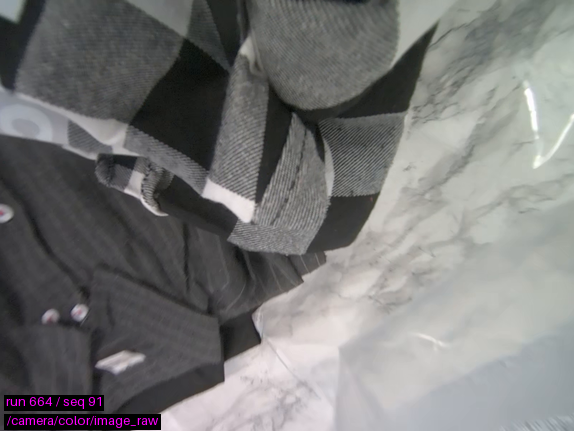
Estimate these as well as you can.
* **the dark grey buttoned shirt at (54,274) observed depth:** 14.6 cm
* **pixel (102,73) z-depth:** 5.7 cm
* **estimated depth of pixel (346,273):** 22.7 cm
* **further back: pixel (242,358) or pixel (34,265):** pixel (242,358)
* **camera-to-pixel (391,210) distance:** 21.4 cm
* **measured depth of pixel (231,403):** 26.2 cm
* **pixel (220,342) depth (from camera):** 19.3 cm
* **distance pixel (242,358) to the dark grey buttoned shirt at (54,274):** 17.7 cm
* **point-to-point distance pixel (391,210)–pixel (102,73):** 20.9 cm
